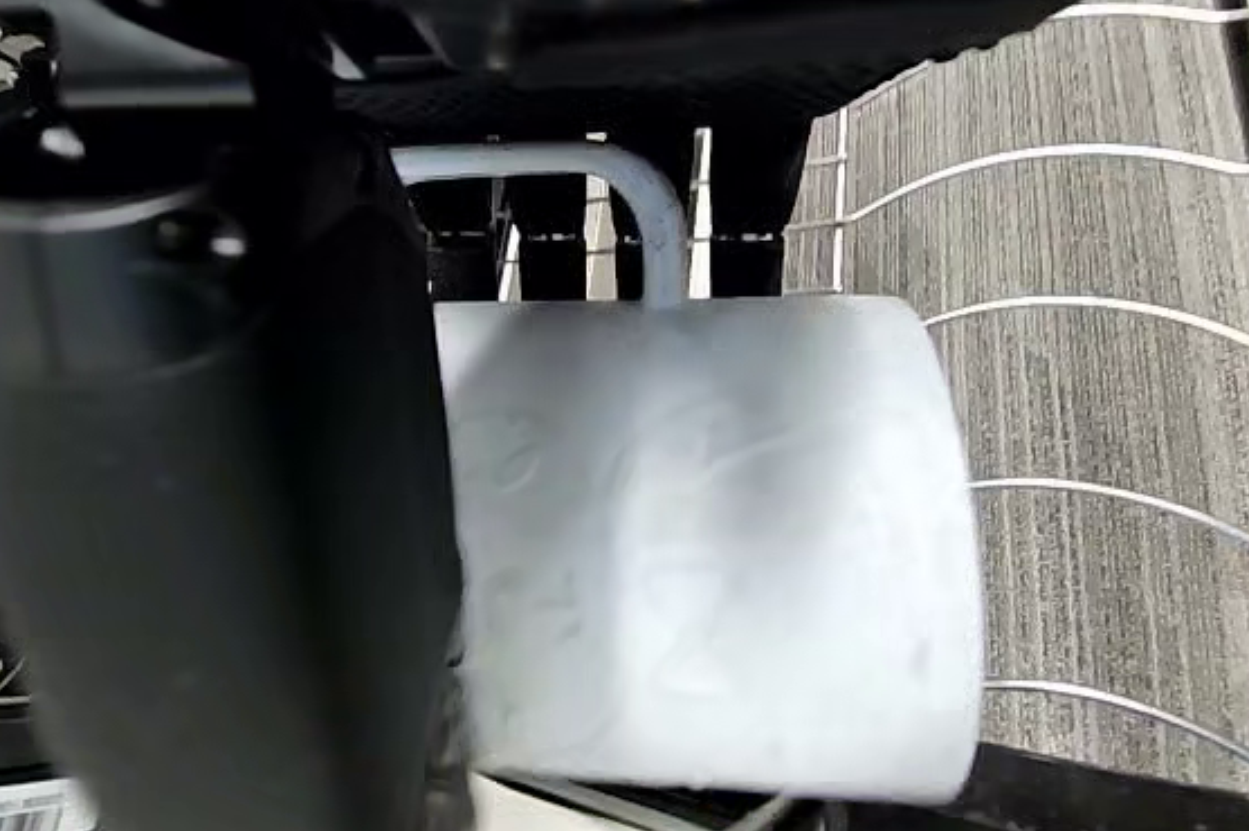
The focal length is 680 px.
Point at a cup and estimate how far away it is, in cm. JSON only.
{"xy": [715, 528], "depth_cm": 8.1}
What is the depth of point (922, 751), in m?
0.076
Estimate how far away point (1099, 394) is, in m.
0.526
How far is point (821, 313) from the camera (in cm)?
9.4
